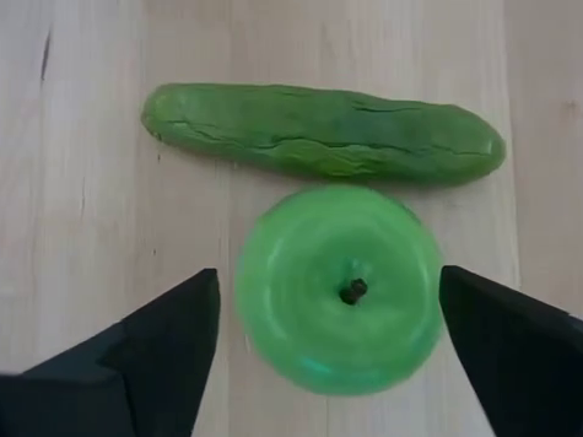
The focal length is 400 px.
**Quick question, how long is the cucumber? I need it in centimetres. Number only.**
16.2

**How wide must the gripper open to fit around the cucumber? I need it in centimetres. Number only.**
3.5

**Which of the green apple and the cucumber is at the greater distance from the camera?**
cucumber

